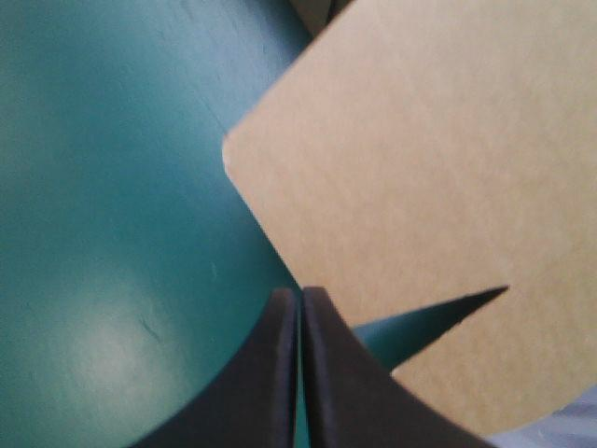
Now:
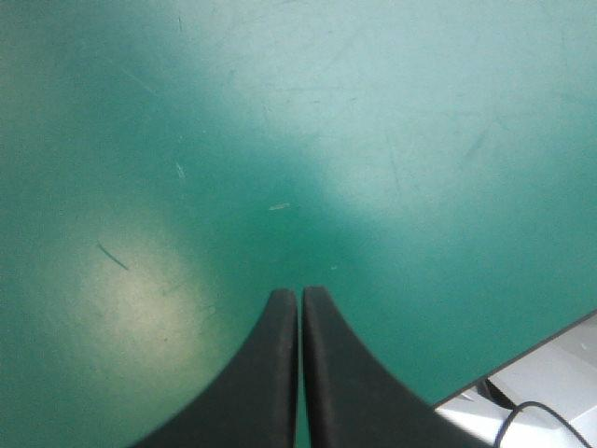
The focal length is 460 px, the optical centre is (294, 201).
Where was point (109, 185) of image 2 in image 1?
[160, 273]
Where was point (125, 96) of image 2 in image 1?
[181, 207]
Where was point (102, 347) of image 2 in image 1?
[136, 405]
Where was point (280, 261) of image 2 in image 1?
hidden
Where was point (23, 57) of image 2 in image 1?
[107, 172]
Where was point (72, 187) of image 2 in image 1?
[130, 272]
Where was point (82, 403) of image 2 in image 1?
out of view
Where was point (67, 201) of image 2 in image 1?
[125, 283]
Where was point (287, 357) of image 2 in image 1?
on the gripper
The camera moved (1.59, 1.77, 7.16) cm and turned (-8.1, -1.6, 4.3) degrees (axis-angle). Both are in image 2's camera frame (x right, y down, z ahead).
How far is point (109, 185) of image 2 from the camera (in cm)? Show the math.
Same point in image 1: (160, 273)
Lens distortion: small
With the camera's turn undone = (160, 273) rotated by (8.1, 1.6, -4.3) degrees = (179, 216)
Parallax in x = 179 - 109 = 70 px
Pixels from centre = 179 - 294 = -115 px
Depth = (focal length * move right - pixels from centre * move ahead) / parallax = (460 * 1.59 - (-115) * 7.16) / 70 = (731.4 - (-823.4)) / 70 = 1554.8 / 70 = 22.2 cm
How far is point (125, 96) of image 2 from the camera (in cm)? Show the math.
Same point in image 1: (181, 207)
Lens distortion: small
With the camera's turn undone = (181, 207) rotated by (8.1, 1.6, -4.3) degrees = (192, 150)
Parallax in x = 192 - 125 = 67 px
Pixels from centre = 192 - 294 = -102 px
Depth = (focal length * move right - pixels from centre * move ahead) / parallax = (460 * 1.59 - (-102) * 7.16) / 67 = (731.4 - (-730.32)) / 67 = 1461.72 / 67 = 21.8 cm
